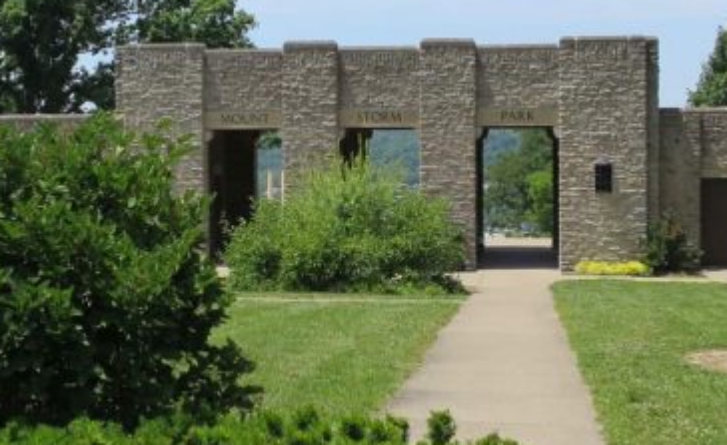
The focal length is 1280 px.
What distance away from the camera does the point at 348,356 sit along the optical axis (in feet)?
48.2

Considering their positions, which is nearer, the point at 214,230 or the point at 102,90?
the point at 214,230

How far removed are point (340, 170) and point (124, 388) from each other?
2252cm

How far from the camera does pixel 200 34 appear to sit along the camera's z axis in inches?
1934

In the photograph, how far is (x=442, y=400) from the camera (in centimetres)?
1168

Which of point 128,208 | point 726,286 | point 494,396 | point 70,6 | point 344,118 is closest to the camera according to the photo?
point 128,208

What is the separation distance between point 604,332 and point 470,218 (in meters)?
17.3

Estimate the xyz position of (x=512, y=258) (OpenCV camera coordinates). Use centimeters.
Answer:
(483, 116, 4157)

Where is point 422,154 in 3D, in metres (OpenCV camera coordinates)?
(1.62, -1.87, 35.07)

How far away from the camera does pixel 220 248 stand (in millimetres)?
37951

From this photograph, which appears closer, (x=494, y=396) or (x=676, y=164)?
(x=494, y=396)

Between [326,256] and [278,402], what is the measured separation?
1510 centimetres

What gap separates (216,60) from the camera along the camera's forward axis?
117ft

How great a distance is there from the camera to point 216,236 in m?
38.3

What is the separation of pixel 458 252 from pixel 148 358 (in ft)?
72.3

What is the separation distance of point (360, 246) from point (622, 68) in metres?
11.5

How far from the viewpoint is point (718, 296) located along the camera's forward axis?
25744 millimetres

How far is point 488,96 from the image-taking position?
115 feet

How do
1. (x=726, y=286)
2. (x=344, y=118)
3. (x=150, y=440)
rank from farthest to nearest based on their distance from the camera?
(x=344, y=118) > (x=726, y=286) > (x=150, y=440)

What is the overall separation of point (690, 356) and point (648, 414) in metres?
4.76

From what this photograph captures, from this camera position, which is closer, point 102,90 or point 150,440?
point 150,440

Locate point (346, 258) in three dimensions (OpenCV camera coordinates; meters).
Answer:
(-0.35, 0.74, 26.32)

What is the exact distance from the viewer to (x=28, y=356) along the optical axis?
6.43m
